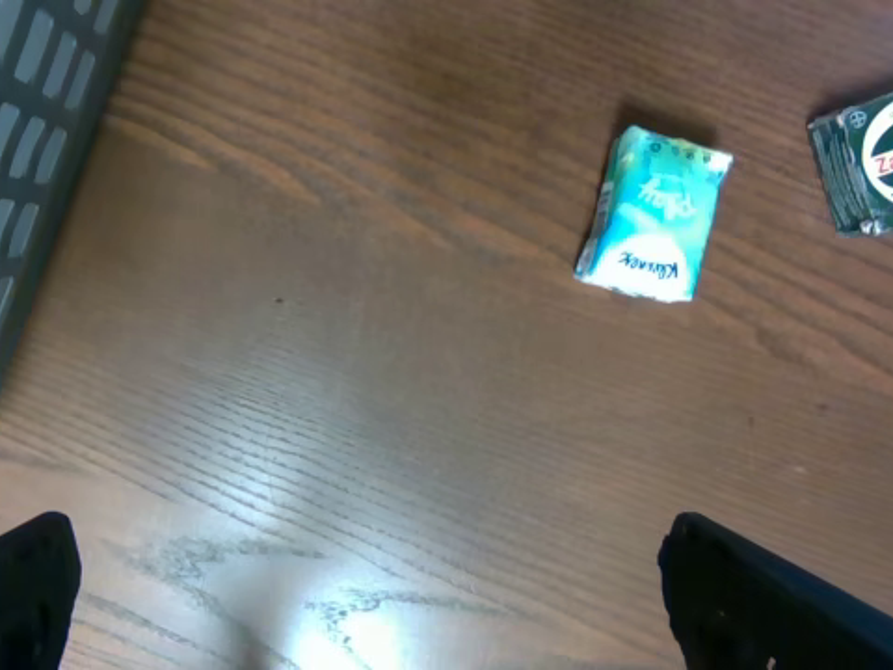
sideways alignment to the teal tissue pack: 14.2 cm right
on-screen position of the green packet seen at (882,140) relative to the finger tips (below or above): above
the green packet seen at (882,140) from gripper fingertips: 33.7 cm
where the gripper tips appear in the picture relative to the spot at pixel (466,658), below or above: above
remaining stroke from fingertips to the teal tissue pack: 21.6 cm
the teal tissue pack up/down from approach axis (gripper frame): 1.7 cm up
